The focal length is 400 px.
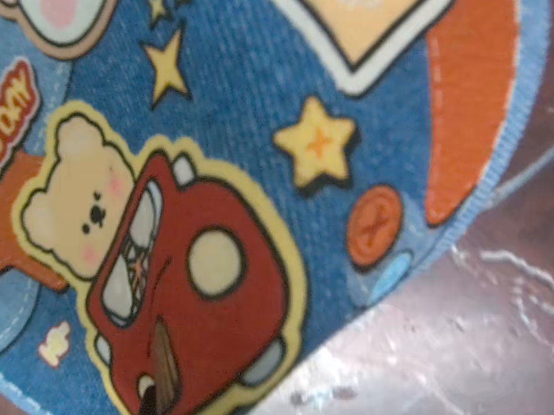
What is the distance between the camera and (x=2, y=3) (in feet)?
0.258

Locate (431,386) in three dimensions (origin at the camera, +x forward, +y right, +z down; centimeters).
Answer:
(13.6, 4.2, 4.8)

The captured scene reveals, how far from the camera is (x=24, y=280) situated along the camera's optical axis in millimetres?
93

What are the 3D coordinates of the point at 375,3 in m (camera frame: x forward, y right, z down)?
(0.072, 0.016, -0.032)

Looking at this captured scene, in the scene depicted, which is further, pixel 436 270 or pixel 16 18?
pixel 436 270

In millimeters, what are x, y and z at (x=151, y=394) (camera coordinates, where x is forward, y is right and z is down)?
(83, -27, 37)

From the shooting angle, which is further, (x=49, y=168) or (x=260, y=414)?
(x=260, y=414)

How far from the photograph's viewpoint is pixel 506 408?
141 millimetres

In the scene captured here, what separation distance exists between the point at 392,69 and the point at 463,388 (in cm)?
10.0

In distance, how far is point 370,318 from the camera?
4.98 inches

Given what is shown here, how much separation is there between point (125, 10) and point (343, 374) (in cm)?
11.1

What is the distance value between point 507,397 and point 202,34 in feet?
0.428

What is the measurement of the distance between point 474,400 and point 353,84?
0.106 metres

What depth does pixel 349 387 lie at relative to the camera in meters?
0.131

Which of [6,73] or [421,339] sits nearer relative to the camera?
[6,73]

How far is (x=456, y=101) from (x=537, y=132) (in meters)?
0.051

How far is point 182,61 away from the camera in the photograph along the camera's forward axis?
74 millimetres

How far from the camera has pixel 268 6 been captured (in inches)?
2.73

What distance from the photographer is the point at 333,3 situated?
0.070 meters

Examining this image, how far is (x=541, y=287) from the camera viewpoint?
0.434 ft

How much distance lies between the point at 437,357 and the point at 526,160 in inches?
2.19
